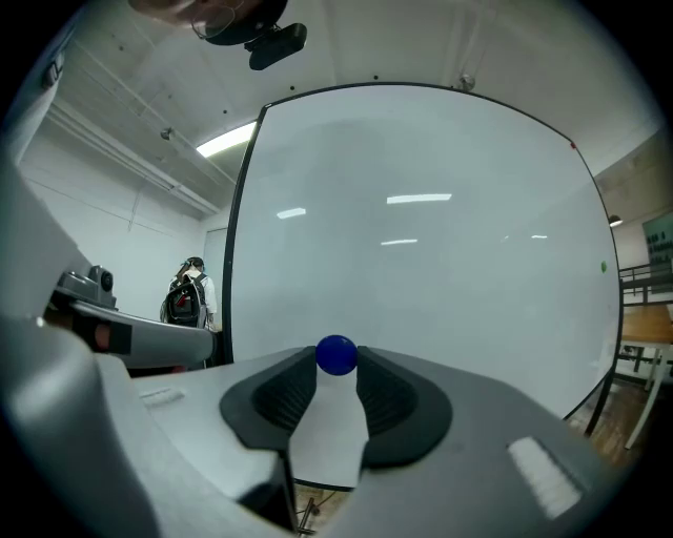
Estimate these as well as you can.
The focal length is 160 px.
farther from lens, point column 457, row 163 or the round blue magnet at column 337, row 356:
Point column 457, row 163
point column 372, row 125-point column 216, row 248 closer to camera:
Point column 372, row 125
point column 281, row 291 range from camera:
21cm
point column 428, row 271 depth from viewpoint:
18cm
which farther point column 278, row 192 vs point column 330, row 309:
Point column 278, row 192
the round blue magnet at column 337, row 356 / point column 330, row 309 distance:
10cm
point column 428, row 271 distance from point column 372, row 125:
27cm
